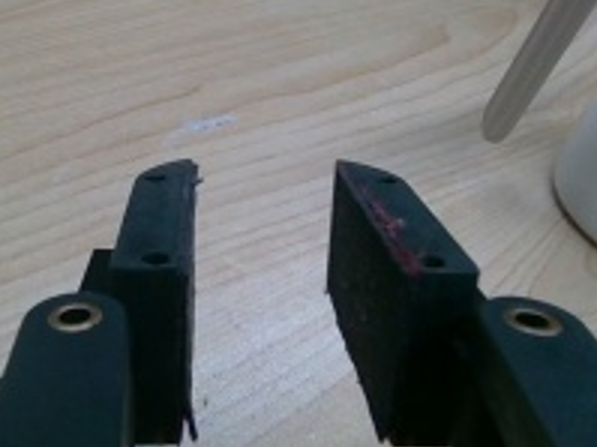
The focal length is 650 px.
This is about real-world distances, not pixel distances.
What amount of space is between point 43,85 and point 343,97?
0.111 metres

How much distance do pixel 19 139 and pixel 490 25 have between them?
227 mm

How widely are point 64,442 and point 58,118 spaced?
0.173 m

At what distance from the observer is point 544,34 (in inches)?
7.50

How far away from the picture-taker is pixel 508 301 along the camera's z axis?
0.254 ft

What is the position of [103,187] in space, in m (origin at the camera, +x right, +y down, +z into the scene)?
(-0.059, -0.011, 0.189)

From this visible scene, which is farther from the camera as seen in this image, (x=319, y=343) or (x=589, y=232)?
(x=589, y=232)

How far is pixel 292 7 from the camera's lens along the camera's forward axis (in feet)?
0.965

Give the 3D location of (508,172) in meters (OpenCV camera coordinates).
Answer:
(0.071, -0.018, 0.237)

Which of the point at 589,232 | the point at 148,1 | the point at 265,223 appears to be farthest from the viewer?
the point at 148,1

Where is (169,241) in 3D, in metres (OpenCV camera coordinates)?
(-0.016, 0.002, 0.079)

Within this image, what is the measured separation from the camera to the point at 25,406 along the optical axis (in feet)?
0.181

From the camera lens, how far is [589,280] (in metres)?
0.207

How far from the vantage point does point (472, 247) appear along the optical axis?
8.09 inches

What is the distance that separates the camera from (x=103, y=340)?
6.5 cm

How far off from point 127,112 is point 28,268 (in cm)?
7.4

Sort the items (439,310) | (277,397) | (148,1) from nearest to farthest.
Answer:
1. (439,310)
2. (277,397)
3. (148,1)

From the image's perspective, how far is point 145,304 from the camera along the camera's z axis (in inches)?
2.94

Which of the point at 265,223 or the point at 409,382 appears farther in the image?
the point at 265,223

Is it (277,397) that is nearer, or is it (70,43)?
(277,397)

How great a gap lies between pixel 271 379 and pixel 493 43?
8.35 inches

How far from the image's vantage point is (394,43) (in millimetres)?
288

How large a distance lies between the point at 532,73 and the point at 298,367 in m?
0.108
